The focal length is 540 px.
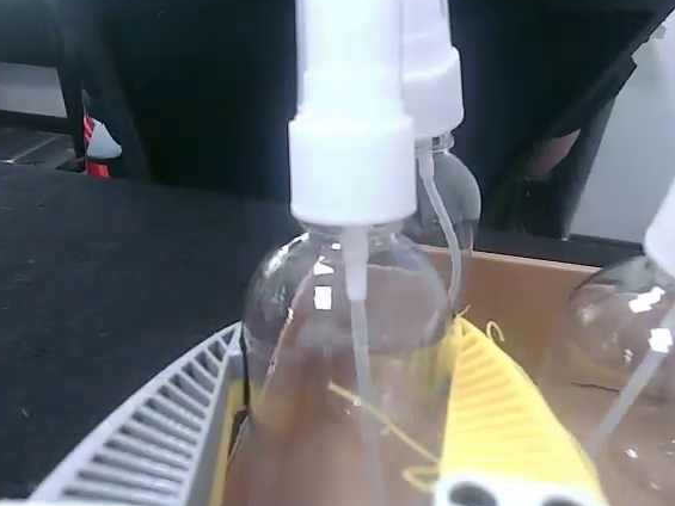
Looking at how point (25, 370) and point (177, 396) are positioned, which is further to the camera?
point (25, 370)

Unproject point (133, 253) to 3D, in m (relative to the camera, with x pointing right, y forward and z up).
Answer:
(-0.104, 0.273, 0.000)

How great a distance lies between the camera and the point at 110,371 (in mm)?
206

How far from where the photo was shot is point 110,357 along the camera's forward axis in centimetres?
21.2

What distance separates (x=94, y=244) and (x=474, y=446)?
241mm

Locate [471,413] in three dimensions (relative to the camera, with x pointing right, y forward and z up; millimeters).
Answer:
(23, 96, -28)

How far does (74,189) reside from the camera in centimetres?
32.5

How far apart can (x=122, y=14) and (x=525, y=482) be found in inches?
14.51

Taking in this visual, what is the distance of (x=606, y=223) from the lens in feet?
5.011

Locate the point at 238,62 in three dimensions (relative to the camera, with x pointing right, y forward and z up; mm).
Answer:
(-66, 357, 127)

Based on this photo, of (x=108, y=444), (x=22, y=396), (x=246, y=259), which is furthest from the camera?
(x=246, y=259)

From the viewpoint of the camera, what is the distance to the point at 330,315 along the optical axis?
100 mm

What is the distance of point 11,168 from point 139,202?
0.098 meters

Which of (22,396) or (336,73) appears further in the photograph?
(22,396)

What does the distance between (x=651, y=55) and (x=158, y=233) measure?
54.41 inches

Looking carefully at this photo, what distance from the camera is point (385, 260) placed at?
4.06 inches

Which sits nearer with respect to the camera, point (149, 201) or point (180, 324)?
point (180, 324)

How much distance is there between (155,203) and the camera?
12.58 inches

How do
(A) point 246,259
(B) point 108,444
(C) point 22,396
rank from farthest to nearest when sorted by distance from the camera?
(A) point 246,259, (C) point 22,396, (B) point 108,444

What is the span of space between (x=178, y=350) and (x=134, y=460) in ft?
0.459

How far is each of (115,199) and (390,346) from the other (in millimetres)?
263

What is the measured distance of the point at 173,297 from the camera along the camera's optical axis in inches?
9.69

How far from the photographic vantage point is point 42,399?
19.3cm
